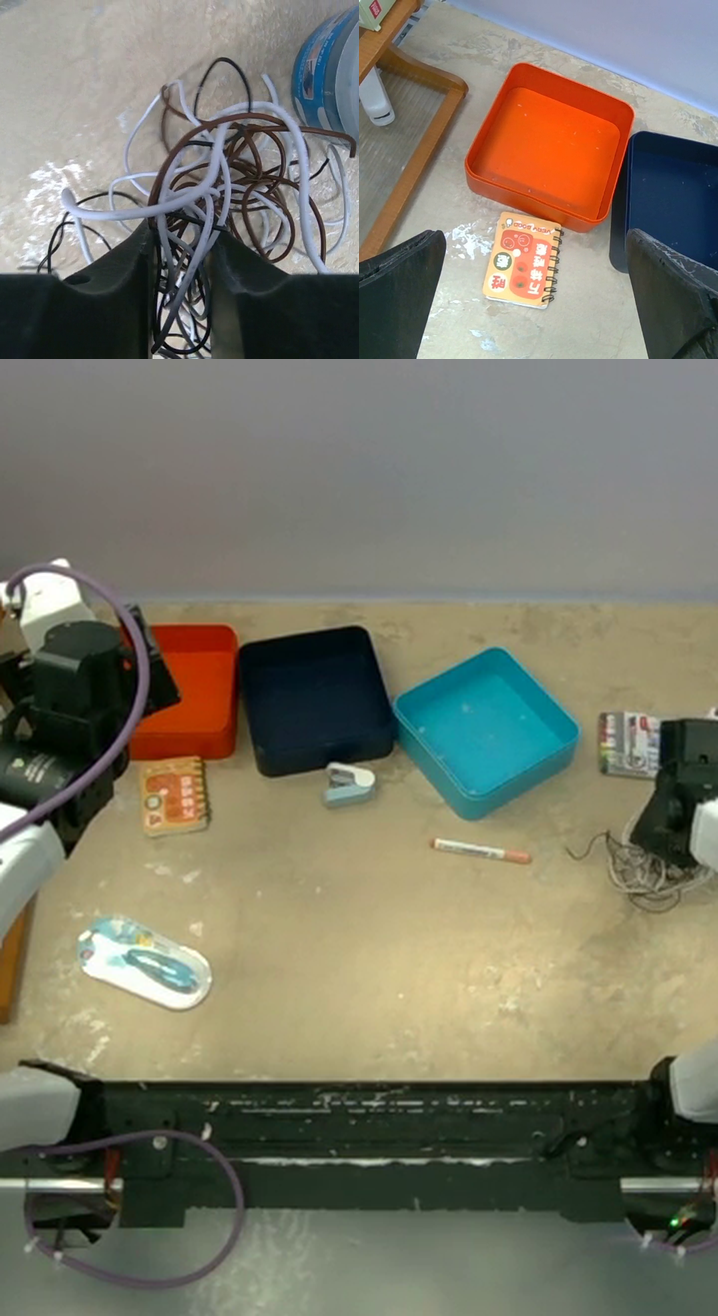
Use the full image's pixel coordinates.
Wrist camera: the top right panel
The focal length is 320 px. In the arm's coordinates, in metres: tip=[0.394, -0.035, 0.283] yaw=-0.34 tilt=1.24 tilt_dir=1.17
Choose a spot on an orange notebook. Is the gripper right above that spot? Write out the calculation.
Orange notebook: at (524, 259)
Going straight down, the gripper lands at: (504, 288)
Offset right in the picture ≈ 0.022 m
Offset up in the picture ≈ 0.034 m
Picture right, in the arm's axes = (cos(yaw), sin(yaw)) = (cos(-0.34), sin(-0.34)) = (0.943, -0.333)
Picture up, in the arm's axes = (-sin(yaw), cos(yaw)) = (0.333, 0.943)
Move = offset right × picture right + offset up × picture up = 0.022 × (0.943, -0.333) + 0.034 × (0.333, 0.943) = (0.032, 0.025) m
New position = tip + move = (0.394, -0.035) + (0.032, 0.025) = (0.426, -0.010) m
Distance to move = √(0.032² + 0.025²) = 0.041 m
Lined up (within 0.02 m)? 0.041 ≥ 0.02, so no
